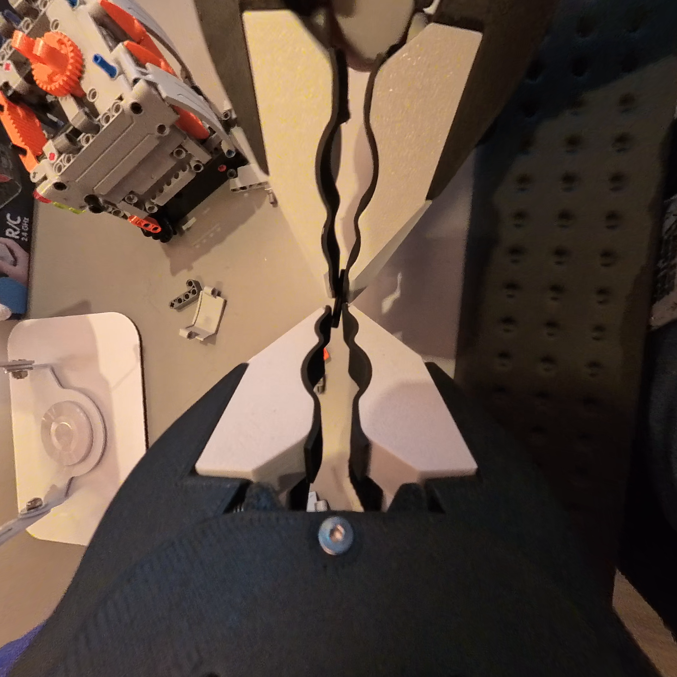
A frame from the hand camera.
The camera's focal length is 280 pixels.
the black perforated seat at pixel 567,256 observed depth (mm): 169
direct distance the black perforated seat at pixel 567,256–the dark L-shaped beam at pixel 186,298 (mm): 279
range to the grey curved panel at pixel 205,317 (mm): 247
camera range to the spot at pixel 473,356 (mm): 187
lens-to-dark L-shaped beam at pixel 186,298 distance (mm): 246
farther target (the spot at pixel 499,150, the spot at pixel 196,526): spot at pixel 499,150
